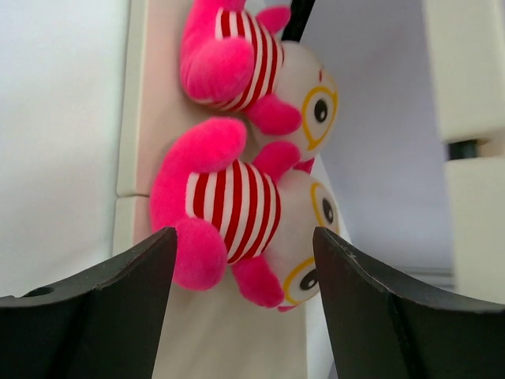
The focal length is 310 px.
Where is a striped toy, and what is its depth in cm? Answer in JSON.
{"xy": [237, 69], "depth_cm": 20.2}
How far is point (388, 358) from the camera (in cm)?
7.1
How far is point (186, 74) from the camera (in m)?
0.235
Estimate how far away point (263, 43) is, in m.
0.250
